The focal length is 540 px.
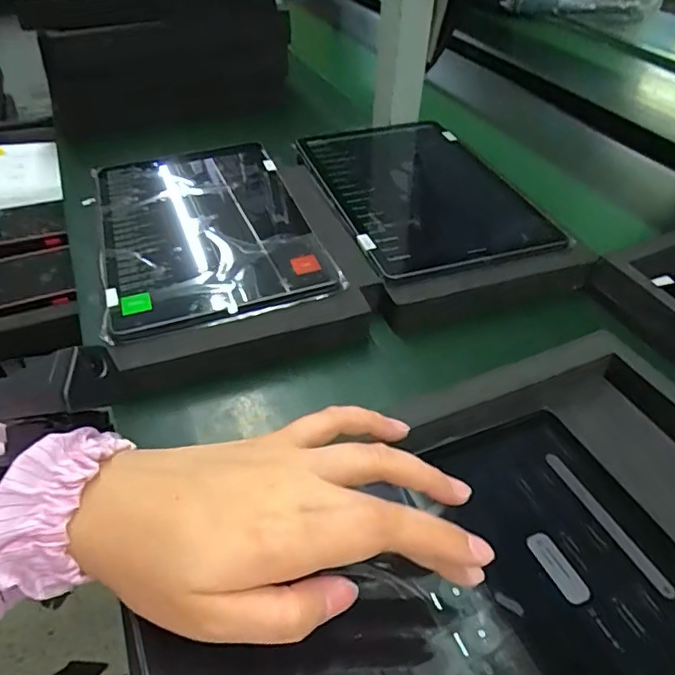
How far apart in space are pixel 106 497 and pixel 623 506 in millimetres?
267

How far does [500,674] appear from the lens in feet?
0.73

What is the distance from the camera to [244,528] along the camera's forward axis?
194 millimetres

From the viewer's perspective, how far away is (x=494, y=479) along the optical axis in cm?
29.7

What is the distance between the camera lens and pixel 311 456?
0.754ft

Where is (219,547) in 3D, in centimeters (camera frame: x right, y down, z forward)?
(-4.2, 7.5, 19.2)

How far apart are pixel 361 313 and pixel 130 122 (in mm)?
587

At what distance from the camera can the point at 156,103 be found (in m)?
0.79

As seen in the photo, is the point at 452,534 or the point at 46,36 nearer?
the point at 452,534

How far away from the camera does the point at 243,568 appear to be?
19.1cm

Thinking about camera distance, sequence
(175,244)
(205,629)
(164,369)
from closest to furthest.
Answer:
(205,629) < (164,369) < (175,244)

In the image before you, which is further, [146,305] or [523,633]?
[146,305]

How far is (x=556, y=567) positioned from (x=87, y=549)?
21.2cm

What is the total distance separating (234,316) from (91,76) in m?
0.50

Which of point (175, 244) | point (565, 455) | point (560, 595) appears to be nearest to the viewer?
point (560, 595)

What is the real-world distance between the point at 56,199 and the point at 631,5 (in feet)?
5.23

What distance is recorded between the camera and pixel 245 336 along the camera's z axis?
1.244ft

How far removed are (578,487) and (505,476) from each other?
0.04m

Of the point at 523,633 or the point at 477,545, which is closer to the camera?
the point at 477,545

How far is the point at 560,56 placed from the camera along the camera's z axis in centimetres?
130.1

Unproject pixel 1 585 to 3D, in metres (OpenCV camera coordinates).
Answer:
(-0.127, 0.094, 0.203)

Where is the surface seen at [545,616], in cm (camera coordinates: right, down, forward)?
(9.4, 12.7, 24.4)

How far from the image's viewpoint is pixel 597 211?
793mm
